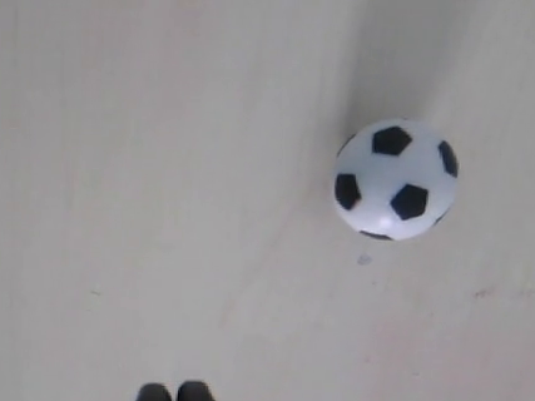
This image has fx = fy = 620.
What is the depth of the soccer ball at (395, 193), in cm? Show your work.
Physical size ≈ 3.4 cm
Edge pixels: (395, 119), (395, 239)
Apparent size = 239 - 119 = 120 px
Distance from the camera = focal length · physical size / apparent size = 620 · 3.4 / 120 = 17.6 cm
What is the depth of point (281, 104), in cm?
19.1
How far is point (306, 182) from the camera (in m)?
0.203
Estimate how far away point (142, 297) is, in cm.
21.3
